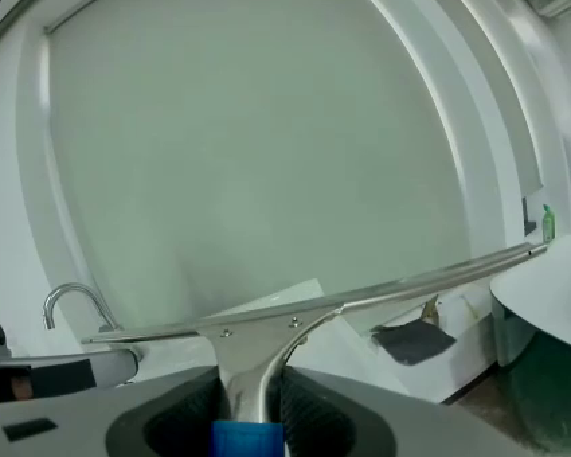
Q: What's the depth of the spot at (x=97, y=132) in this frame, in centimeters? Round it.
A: Depth: 57 cm.
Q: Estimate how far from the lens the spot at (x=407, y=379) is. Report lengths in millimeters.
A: Depth: 592 mm.
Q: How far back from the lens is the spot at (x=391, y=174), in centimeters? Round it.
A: I'd say 75 cm.
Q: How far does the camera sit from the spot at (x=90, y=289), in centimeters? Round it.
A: About 34 cm.
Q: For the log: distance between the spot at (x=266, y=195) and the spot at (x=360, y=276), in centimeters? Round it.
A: Looks like 45 cm.
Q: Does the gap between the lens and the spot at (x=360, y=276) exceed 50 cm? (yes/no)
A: yes
